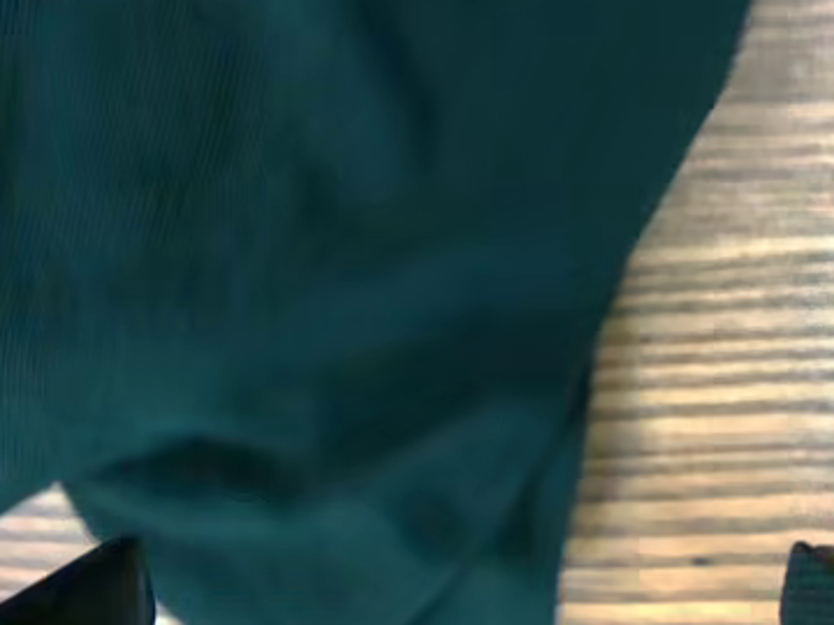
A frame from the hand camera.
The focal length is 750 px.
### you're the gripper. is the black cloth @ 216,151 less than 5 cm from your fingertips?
no

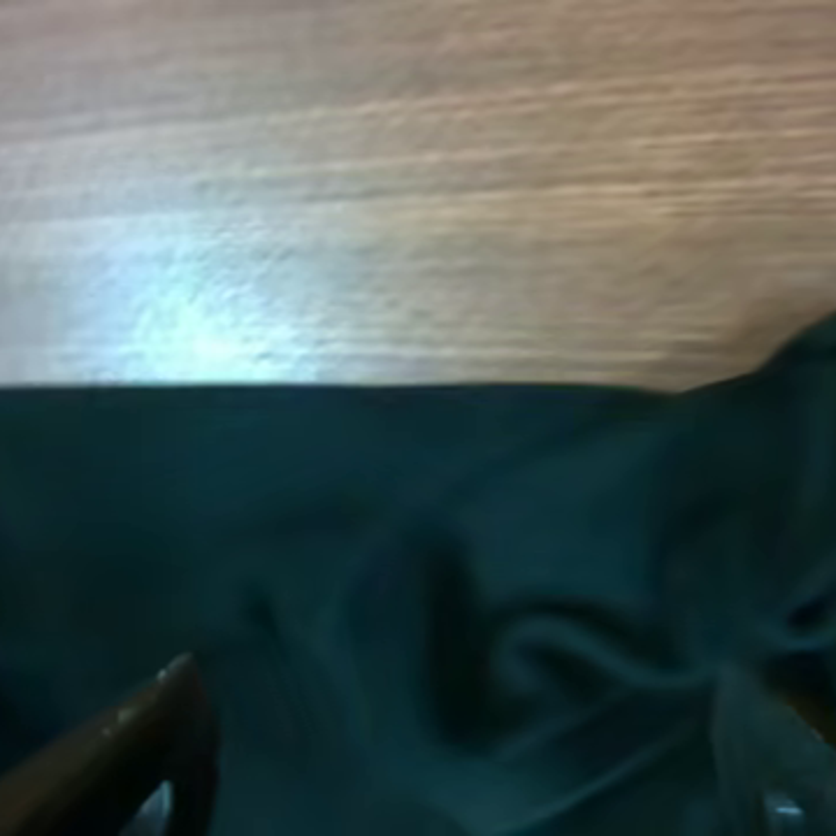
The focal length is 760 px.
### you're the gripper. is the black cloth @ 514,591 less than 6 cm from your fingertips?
no

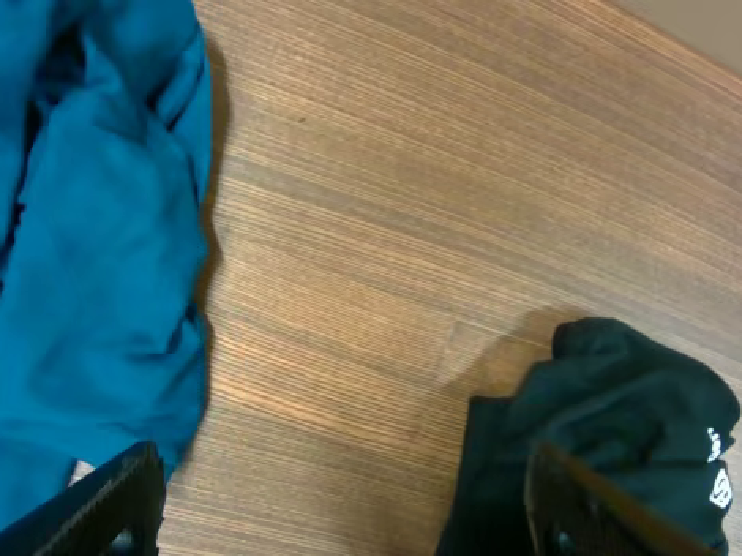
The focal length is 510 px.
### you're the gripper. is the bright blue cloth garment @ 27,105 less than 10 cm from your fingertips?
no

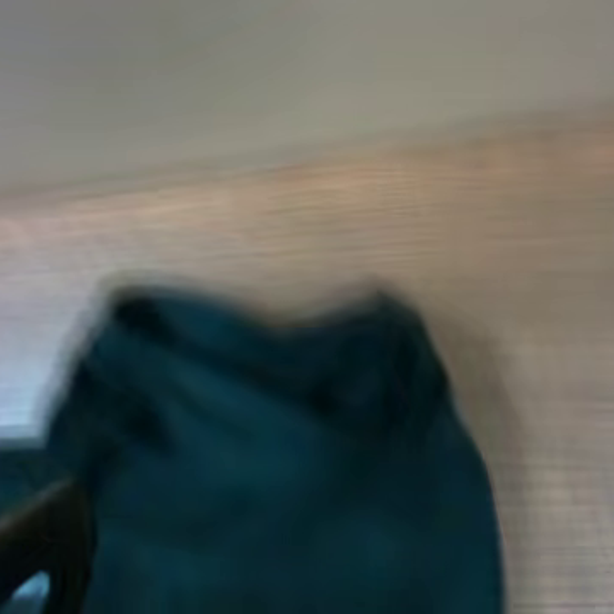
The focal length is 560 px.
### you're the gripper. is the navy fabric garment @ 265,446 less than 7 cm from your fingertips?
no

